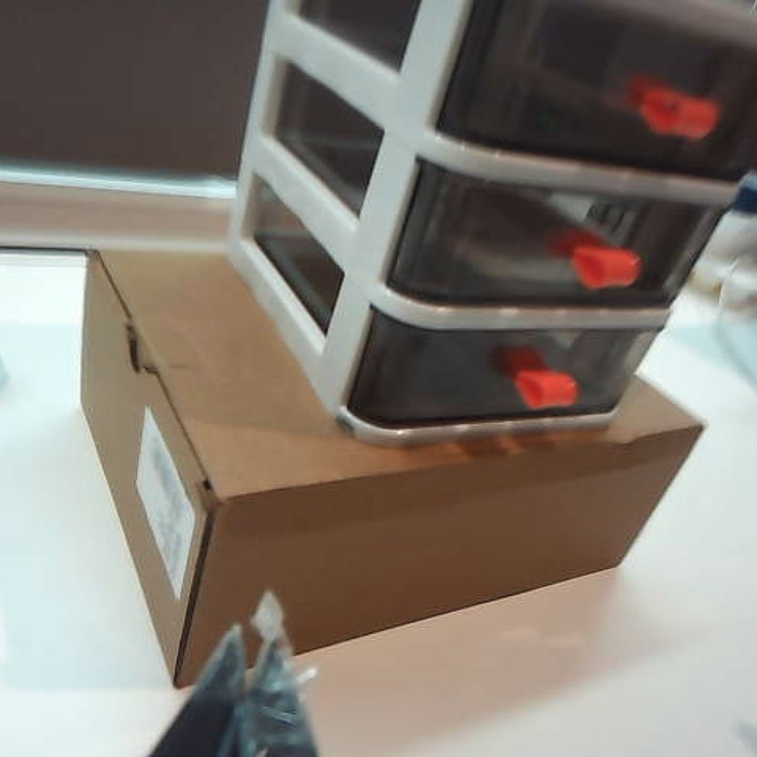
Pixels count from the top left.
Q: To grab the drawer at 420,377, do I steer left or right? Tell me briefly.
A: Right, no doubt.
